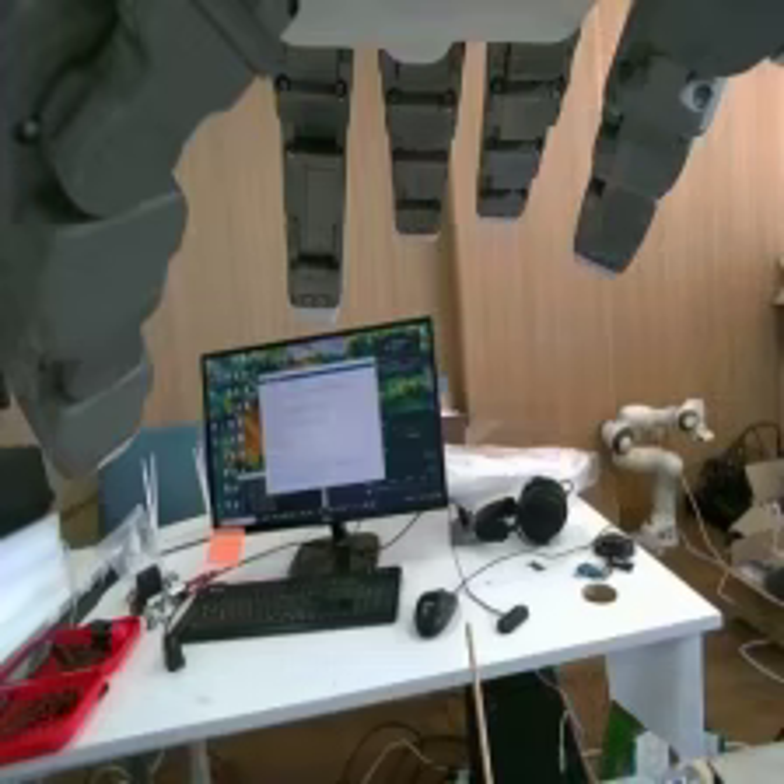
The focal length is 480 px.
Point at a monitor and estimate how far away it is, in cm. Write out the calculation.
Location: (337, 428)
Endpoints: (206, 459), (440, 438)
Size in pixels = √((440 − 206)² + (459 − 438)²) = 235 px
Actual size ≈ 53.3 cm
Depth = focal length × actual size ÷ size in pixels = 480 × 53.3 ÷ 235 = 108.9 cm
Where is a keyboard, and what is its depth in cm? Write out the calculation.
Location: (222, 610)
Endpoints: (185, 616), (397, 595)
Size in pixels = √((397 − 185)² + (616 − 595)²) = 213 px
Actual size ≈ 42.1 cm
Depth = focal length × actual size ÷ size in pixels = 480 × 42.1 ÷ 213 = 94.9 cm
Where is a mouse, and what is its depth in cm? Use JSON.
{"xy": [435, 610], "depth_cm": 81.9}
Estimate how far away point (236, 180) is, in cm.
273.2
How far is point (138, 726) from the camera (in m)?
0.710
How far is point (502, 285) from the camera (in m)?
2.605
